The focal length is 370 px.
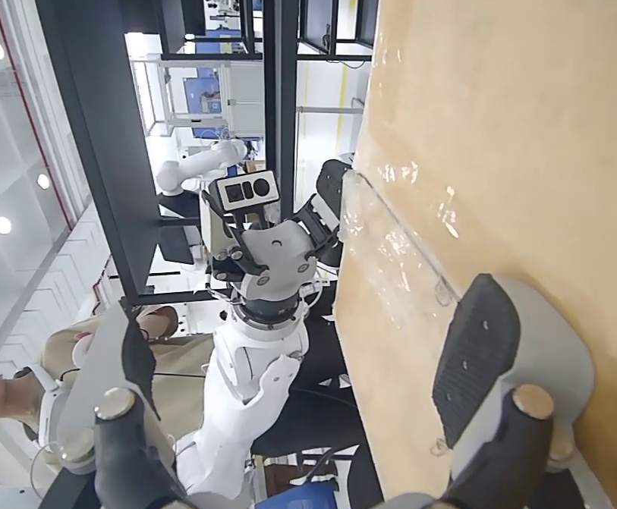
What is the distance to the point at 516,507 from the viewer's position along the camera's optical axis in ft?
0.184

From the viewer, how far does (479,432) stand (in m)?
0.067

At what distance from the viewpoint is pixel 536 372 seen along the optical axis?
0.071 m

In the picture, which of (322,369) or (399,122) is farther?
(322,369)

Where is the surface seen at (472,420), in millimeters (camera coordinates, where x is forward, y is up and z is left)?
(71, -34, -33)

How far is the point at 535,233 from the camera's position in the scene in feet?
0.296

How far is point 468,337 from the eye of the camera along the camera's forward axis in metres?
0.086

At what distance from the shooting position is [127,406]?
7.9 cm

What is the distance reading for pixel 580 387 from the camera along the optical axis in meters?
0.071

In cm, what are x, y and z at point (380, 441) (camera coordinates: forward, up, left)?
(19.4, -10.2, -3.9)

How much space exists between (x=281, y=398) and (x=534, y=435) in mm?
411

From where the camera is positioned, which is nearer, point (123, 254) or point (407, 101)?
point (407, 101)

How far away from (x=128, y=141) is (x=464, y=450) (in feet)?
2.818

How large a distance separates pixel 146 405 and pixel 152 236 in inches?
35.44

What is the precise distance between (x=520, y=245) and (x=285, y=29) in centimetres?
57.3

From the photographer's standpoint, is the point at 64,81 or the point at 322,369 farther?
the point at 322,369

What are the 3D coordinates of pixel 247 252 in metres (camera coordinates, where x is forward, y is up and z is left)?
(0.288, -0.002, 0.046)

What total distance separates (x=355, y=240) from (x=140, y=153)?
800 millimetres

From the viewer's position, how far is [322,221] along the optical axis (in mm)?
309

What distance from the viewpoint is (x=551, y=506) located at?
0.068 metres

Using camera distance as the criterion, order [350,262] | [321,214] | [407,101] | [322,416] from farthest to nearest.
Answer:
[322,416] → [321,214] → [350,262] → [407,101]

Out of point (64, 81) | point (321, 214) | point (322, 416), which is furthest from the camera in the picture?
point (322, 416)

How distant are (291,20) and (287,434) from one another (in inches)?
32.95
